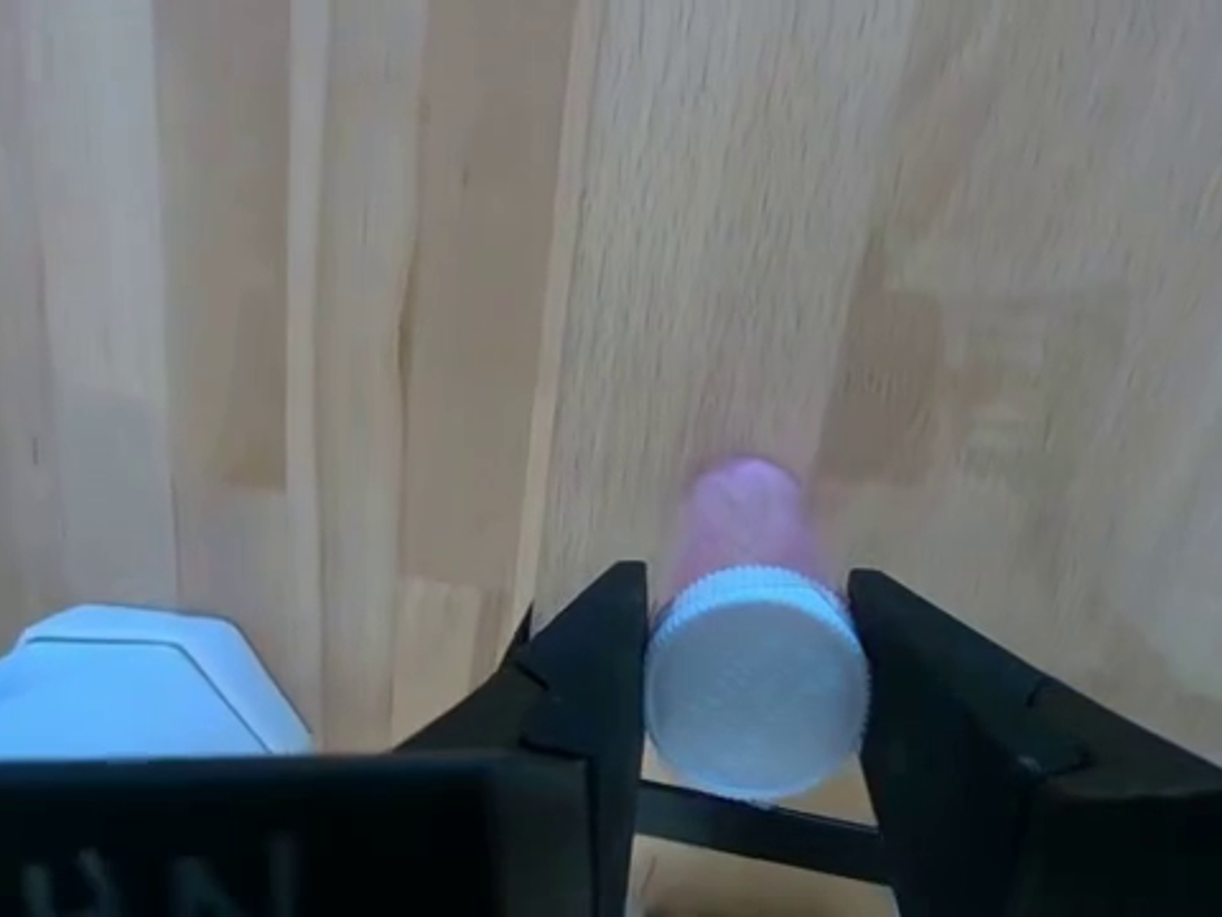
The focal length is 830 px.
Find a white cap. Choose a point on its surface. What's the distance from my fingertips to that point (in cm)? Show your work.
Where the fingertips would meet: at (761, 610), depth ≈ 11.0 cm
White cap: at (759, 666), depth ≈ 9.0 cm
Forward = object depth - fingertip depth = 9.0 - 11.0 = -2.0 cm
Right of the fingertips ≈ -0.2 cm
Down from the fingertips ≈ 0.3 cm
Distance = √(forward² + right² + down²) = √((-2.0)² + (-0.2)² + 0.3²) = 2.0 cm
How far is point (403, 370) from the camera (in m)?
0.30
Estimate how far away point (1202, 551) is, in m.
0.15
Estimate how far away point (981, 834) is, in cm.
6.5
